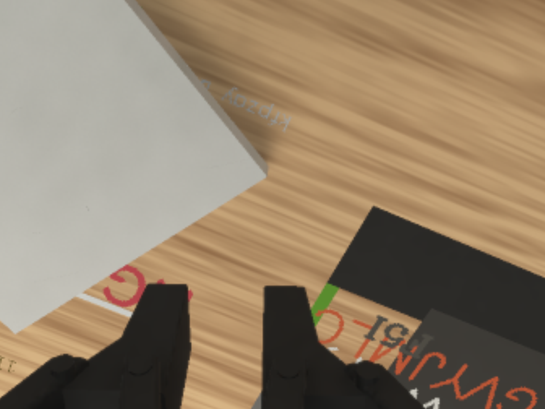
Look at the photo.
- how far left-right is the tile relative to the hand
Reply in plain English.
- Best guess: 6.2 cm to the left.
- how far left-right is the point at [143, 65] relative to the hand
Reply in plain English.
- Best guess: 2.3 cm to the left.
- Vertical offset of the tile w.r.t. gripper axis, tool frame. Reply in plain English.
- Moving 4.4 cm up aligns it.
